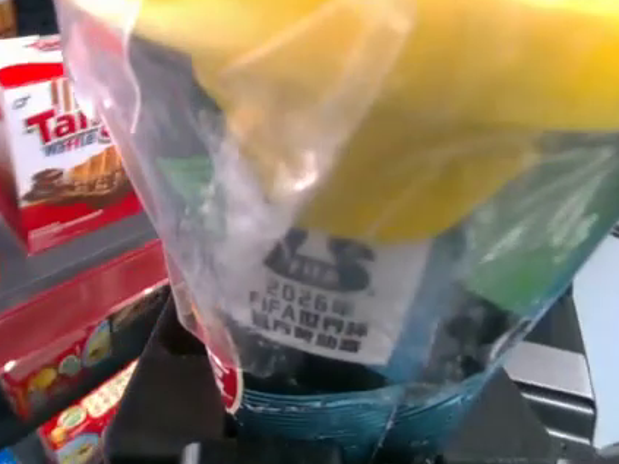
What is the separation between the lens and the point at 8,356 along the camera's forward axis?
32.1cm

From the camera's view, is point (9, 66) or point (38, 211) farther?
point (38, 211)

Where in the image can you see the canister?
[379, 189]

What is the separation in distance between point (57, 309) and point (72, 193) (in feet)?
0.28

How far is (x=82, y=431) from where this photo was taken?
1.821 feet

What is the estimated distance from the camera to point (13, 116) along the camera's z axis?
263mm

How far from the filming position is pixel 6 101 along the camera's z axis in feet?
0.84

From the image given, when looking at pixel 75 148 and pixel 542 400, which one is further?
pixel 542 400

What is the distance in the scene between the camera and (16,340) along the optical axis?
32.3cm

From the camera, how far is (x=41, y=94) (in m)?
0.27

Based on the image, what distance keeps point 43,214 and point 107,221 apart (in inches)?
2.48

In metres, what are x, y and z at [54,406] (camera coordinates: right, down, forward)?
(-0.349, 0.240, 0.635)

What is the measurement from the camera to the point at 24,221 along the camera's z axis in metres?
0.32

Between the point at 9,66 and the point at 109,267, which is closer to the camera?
the point at 9,66

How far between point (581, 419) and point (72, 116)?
46.2 cm

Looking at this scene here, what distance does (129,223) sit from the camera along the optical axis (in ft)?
1.30

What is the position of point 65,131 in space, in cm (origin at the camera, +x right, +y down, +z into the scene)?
(-15.5, -6.5, 29.6)

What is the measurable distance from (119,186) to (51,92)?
0.11 metres
